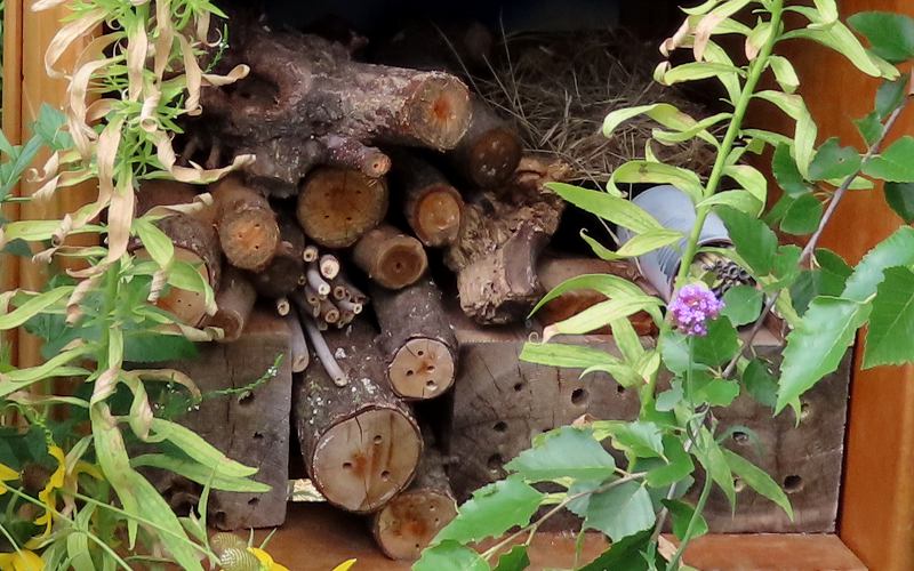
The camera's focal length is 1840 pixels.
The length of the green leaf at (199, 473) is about 0.1 meters.
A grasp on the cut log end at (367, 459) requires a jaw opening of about 0.1 meters.
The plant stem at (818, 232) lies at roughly 1.2 meters from the camera.
